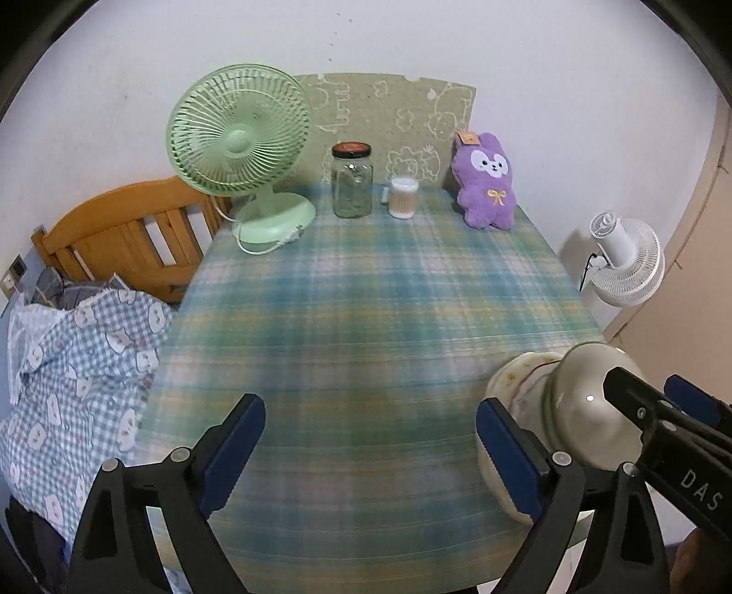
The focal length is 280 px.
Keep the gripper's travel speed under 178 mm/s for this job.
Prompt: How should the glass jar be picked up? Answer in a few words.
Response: Gently, around its sides.

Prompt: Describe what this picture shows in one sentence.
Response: A table with a plaid cover holds a green fan, a glass jar, a small white container, a purple plush toy and a stack of dishes, with black gripper fingers in the foreground.

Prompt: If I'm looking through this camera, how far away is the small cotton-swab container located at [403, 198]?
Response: 49.7 cm

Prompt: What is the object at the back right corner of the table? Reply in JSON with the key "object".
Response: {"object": "purple plush toy"}

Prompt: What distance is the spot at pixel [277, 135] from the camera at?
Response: 30.6 cm

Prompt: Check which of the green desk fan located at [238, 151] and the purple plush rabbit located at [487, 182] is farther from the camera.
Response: The purple plush rabbit

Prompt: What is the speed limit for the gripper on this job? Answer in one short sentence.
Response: The speed limit is 178 mm/s.

